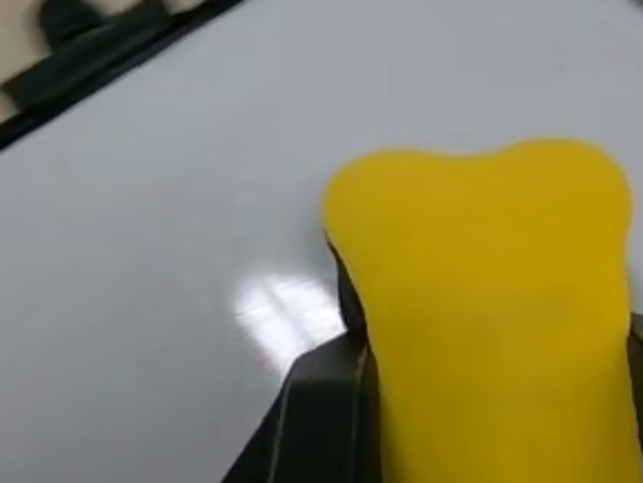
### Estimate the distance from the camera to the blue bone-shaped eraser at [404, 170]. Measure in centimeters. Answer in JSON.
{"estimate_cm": null}

### Do you see a yellow eraser anywhere? Answer in JSON.
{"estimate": true}

